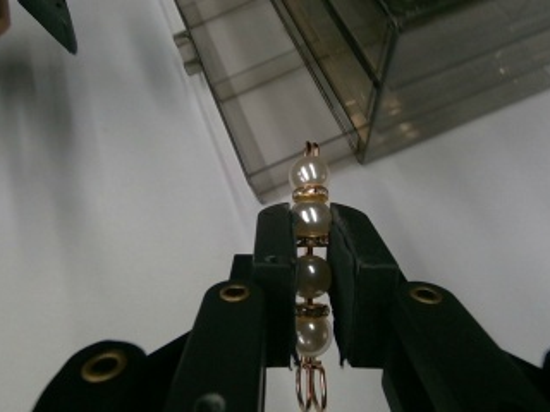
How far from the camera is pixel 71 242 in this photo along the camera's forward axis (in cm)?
23.1

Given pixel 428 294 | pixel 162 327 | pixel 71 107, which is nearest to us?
pixel 428 294

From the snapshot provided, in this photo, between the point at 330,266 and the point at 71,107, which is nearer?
the point at 330,266

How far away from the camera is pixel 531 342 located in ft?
0.60

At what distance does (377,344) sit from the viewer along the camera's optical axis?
0.07 m

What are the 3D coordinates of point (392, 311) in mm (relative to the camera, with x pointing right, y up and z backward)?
(21, -19, -68)

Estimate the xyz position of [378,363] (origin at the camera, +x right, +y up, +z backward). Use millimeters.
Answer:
(21, -31, -74)

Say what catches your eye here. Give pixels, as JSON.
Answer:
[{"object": "pearl strand", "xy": [311, 249]}]

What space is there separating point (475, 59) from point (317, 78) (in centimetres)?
10.8

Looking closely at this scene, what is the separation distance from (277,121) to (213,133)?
0.04m

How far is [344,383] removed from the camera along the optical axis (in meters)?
0.19

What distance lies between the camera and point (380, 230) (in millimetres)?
213

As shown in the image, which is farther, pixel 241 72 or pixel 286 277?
pixel 241 72

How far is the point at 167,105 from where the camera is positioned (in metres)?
0.26

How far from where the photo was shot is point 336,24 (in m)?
0.19

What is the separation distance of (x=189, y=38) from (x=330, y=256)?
22.0 centimetres

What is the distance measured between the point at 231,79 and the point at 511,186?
0.19m

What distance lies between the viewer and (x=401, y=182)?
8.72 inches
